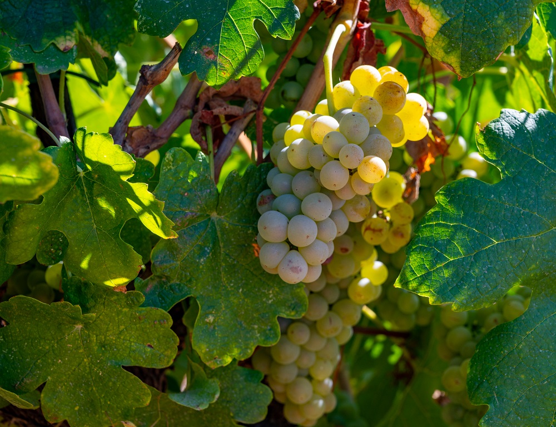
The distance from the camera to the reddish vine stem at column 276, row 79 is 40.2 cm.
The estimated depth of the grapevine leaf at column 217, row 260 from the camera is 38.1 cm.
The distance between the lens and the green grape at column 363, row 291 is 43.6 cm.
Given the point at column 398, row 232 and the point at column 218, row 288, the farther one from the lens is the point at column 398, row 232.
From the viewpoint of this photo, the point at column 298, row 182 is 36.0 cm away.
